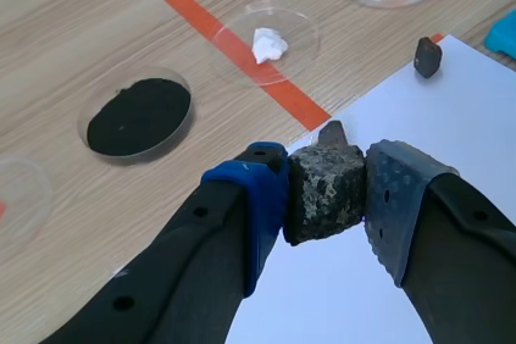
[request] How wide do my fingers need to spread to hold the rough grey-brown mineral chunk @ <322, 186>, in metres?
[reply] Close to 0.023 metres.
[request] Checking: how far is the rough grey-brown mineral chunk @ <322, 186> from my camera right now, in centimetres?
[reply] Roughly 13.7 centimetres.
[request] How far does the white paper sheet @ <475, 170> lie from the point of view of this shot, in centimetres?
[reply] Maybe 30.0 centimetres.
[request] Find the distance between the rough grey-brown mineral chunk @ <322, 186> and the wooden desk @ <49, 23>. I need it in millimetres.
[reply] About 424 millimetres.
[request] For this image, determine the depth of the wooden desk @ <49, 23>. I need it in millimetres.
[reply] Somewhere near 459 millimetres.
